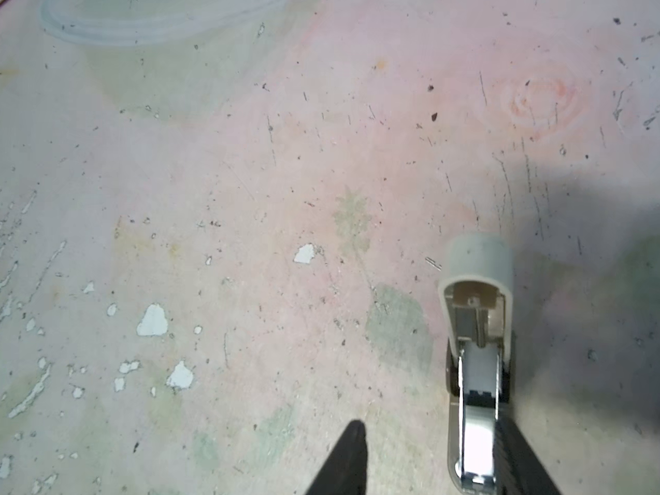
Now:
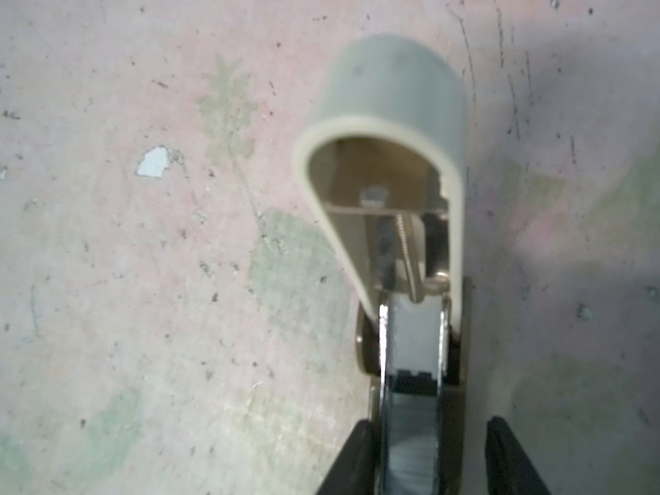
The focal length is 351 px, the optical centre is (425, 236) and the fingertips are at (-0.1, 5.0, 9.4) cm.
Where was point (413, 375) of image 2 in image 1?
[479, 394]
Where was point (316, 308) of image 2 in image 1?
[410, 350]
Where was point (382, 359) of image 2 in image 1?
[460, 384]
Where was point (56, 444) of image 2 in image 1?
[237, 441]
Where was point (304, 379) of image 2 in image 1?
[402, 399]
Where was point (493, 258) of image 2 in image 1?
[528, 317]
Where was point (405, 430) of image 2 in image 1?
[475, 431]
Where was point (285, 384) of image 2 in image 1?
[390, 402]
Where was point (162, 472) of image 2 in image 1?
[307, 462]
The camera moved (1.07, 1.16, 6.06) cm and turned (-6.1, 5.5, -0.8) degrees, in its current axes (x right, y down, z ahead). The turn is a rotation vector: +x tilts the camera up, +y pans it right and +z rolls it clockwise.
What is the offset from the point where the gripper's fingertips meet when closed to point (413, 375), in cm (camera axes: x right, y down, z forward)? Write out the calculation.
In image 1: (479, 394)
Lens distortion: small
With the camera's turn undone = (479, 394) rotated by (6.1, -5.5, 0.8) degrees = (442, 350)
Parallax in x = 442 - 413 = 29 px
Pixels from centre = 442 - 425 = 17 px
Depth = (focal length * move right - pixels from centre * move ahead) / parallax = (351 * 1.07 - 17 * 6.06) / 29 = (375.57 - 103.02) / 29 = 272.55 / 29 = 9.4 cm
Right of the camera ≈ -0.3 cm
Down from the camera ≈ 3.5 cm
From the fingertips = (right, down, depth) - fingertips = (-0.3, 3.5, 9.4) - (-0.1, 5.0, 9.4) = (-0.2, -1.5, 0.0) cm
Would the fingertips close on that exact spot? maybe
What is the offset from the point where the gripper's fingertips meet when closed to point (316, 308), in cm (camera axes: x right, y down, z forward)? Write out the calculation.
In image 1: (410, 350)
Lens distortion: small
With the camera's turn undone = (410, 350) rotated by (6.1, -5.5, 0.8) degrees = (376, 310)
Parallax in x = 376 - 316 = 60 px
Pixels from centre = 376 - 425 = -49 px
Depth = (focal length * move right - pixels from centre * move ahead) / parallax = (351 * 1.07 - (-49) * 6.06) / 60 = (375.57 - (-296.94)) / 60 = 672.51 / 60 = 11.2 cm
Right of the camera ≈ -3.5 cm
Down from the camera ≈ 2.1 cm
From the fingertips = (right, down, depth) - fingertips = (-3.5, 2.1, 11.2) - (-0.1, 5.0, 9.4) = (-3.4, -2.9, 1.8) cm
Would the fingertips close on that exact spot? no
